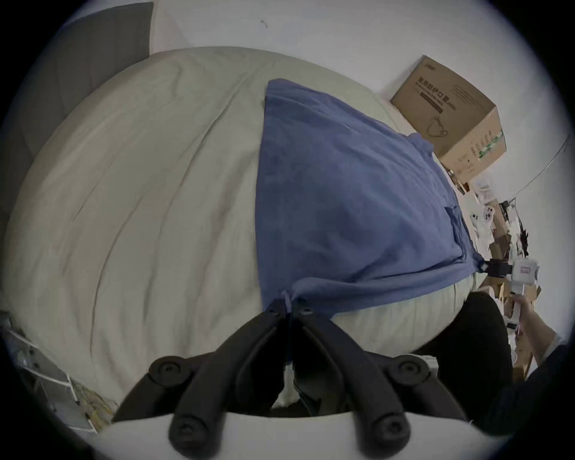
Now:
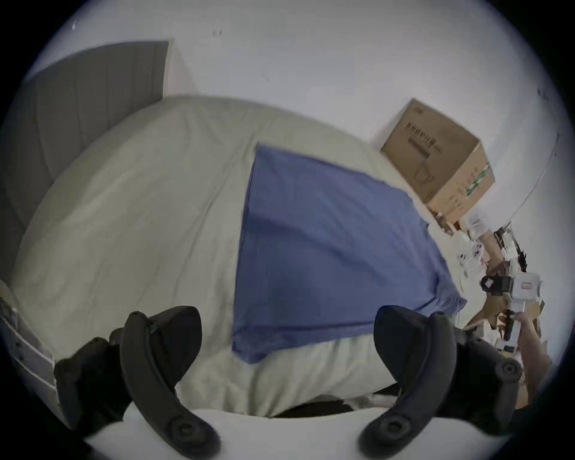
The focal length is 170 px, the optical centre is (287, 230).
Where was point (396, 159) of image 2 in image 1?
[407, 112]
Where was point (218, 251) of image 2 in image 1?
[224, 175]
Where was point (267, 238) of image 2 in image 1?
[289, 160]
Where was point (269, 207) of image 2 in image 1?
[287, 130]
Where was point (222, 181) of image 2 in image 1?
[225, 106]
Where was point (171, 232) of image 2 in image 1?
[159, 160]
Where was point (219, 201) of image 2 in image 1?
[222, 122]
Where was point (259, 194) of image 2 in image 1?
[272, 117]
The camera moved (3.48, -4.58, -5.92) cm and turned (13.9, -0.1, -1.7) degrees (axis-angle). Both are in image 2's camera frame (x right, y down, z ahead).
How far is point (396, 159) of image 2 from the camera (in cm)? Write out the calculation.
Same point in image 1: (407, 112)
Lens distortion: too large to triangulate
Depth by eye ≈ 92.6 cm
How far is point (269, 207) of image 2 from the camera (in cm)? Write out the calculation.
Same point in image 1: (287, 130)
Lens distortion: too large to triangulate
Depth by eye ≈ 30.2 cm
